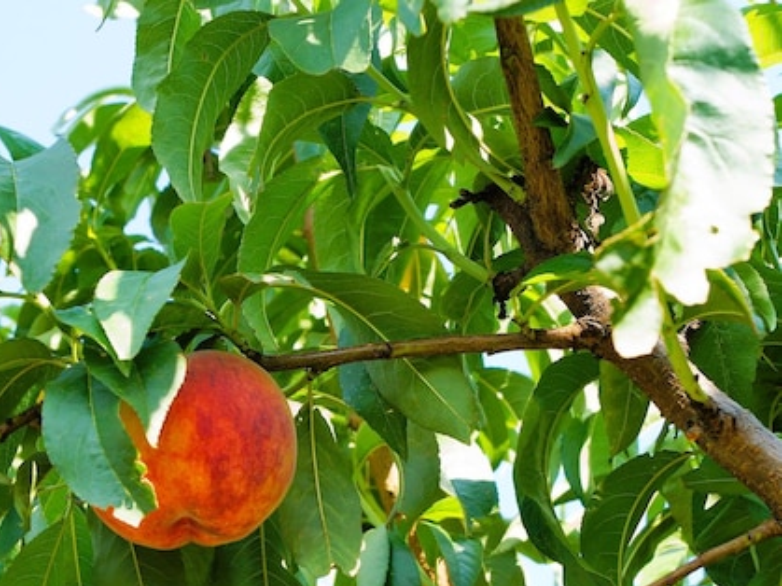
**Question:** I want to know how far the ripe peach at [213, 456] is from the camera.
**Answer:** That's 29.4 in.

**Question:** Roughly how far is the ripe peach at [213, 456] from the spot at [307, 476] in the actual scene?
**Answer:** ~3.8 in

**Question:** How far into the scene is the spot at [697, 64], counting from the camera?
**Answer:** Roughly 23.3 in.

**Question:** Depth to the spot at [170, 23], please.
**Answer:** I'd say 34.1 in.

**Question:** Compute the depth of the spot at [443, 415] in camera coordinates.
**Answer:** Close to 31.3 in.

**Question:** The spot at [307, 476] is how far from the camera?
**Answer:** About 33.0 in from the camera.

